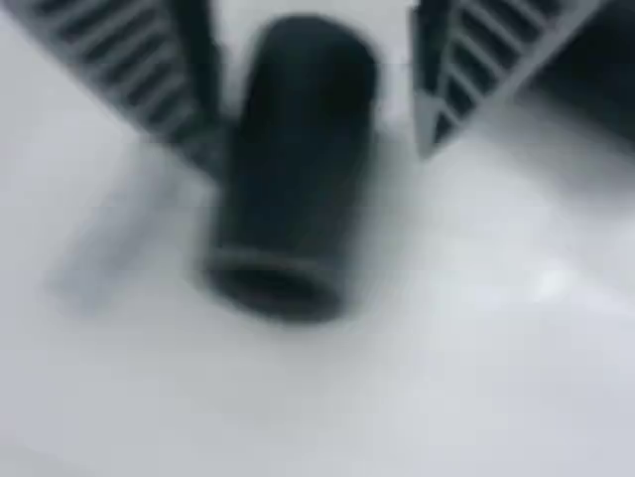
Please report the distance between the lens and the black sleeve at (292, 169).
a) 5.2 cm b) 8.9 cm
b

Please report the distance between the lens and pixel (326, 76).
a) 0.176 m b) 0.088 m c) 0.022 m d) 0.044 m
b

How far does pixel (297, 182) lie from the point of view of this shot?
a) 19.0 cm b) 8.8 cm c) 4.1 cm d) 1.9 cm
b

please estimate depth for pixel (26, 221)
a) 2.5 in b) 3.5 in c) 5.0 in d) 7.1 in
c

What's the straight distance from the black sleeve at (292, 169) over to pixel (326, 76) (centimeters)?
1.9 cm

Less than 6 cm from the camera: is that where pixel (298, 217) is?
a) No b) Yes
a

